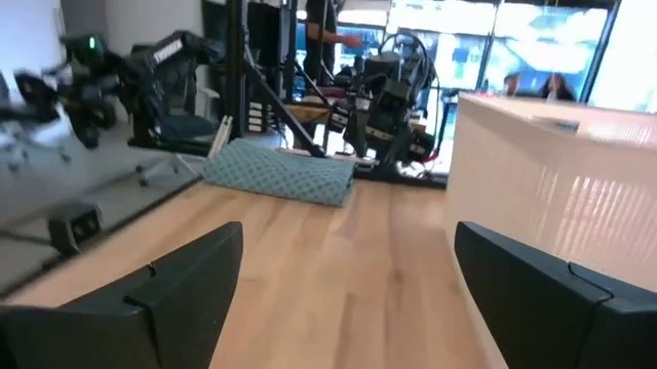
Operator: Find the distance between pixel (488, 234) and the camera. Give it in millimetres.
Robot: about 94 mm
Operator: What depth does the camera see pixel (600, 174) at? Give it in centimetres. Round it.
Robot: about 19 cm
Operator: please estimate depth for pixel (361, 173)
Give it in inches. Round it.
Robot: about 30 in
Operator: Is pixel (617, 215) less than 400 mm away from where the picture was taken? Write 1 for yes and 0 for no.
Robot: 1
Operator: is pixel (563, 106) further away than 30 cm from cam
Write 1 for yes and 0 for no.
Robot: 1
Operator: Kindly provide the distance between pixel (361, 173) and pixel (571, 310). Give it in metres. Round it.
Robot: about 0.69 m
